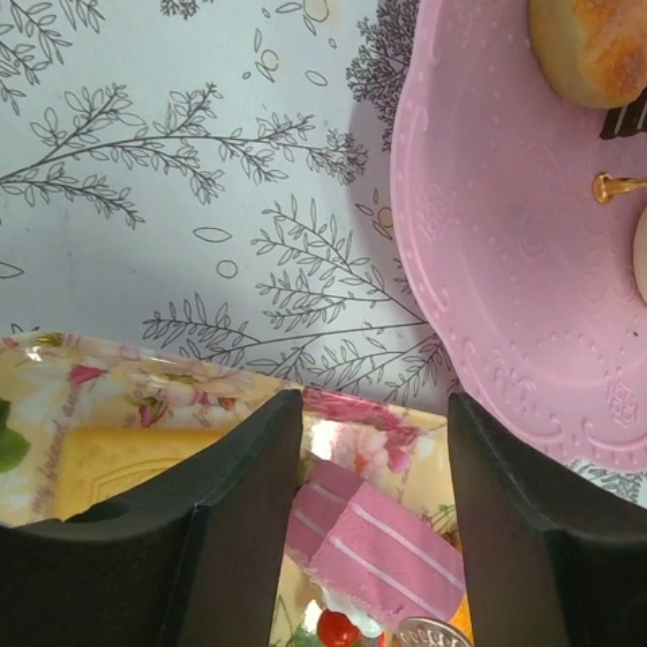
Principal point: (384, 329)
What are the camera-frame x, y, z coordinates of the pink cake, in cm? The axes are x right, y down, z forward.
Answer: (-0.6, 6.5, 17.4)
